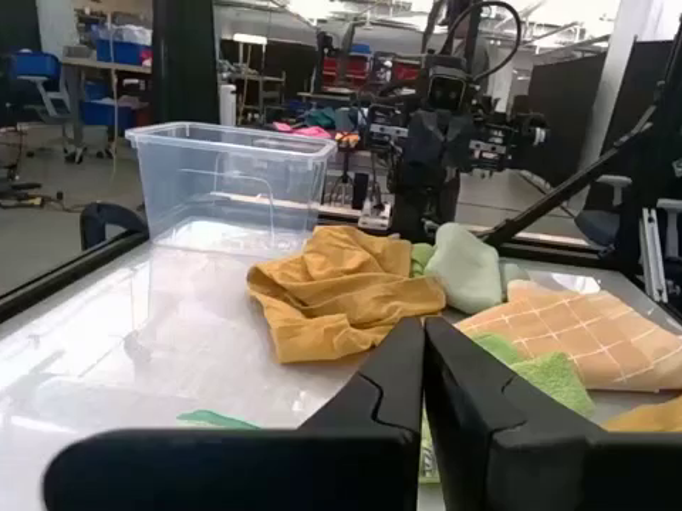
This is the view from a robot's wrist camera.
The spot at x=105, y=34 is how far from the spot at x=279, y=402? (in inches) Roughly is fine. 186 inches
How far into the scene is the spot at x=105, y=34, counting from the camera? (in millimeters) 4160 millimeters
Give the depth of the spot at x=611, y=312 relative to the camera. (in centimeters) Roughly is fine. 44 centimeters
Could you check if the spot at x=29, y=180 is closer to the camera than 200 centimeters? nope
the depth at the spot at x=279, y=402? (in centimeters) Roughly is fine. 37 centimeters
